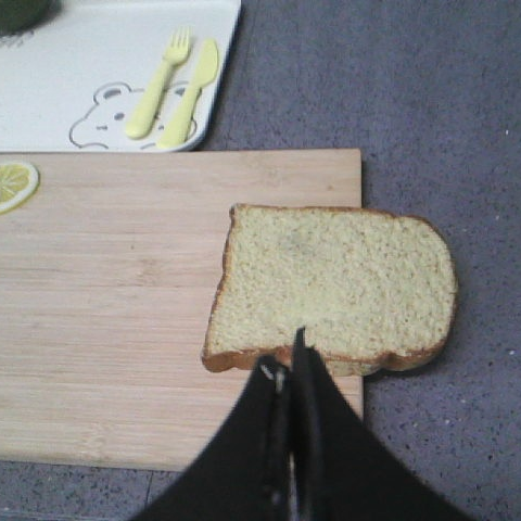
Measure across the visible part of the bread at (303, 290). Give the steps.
Physical size ~ 13.8 cm
Edge pixels: (218, 288), (454, 294)
Size in pixels = sqrt((454 - 218)**2 + (294 - 288)**2) = 236 px
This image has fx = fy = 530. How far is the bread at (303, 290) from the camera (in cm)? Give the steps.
Distance from the camera = focal length * physical size / size in pixels = 530 * 13.8 / 236 = 31.0 cm
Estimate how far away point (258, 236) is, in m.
0.344
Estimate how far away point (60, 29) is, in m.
0.589
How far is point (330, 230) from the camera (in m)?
0.339
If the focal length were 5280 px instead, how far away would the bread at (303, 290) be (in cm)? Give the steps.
Distance from the camera = focal length * physical size / size in pixels = 5280 * 13.8 / 236 = 308.7 cm
